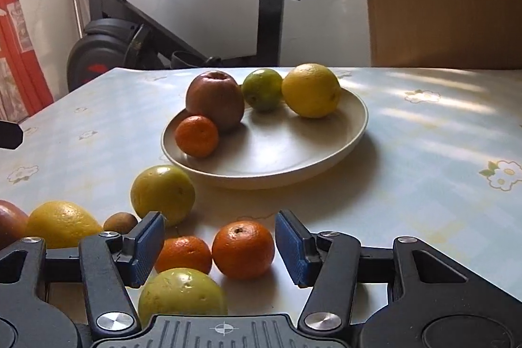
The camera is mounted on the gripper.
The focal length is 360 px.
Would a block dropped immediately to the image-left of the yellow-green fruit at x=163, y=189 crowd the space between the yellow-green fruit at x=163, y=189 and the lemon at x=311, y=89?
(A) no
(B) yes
A
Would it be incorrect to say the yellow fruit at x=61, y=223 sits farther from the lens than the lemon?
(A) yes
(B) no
A
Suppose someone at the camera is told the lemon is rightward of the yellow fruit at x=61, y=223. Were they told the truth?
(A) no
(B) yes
B
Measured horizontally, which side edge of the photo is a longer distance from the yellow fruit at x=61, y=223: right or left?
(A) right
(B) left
A
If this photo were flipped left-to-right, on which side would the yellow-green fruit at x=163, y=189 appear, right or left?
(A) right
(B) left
A
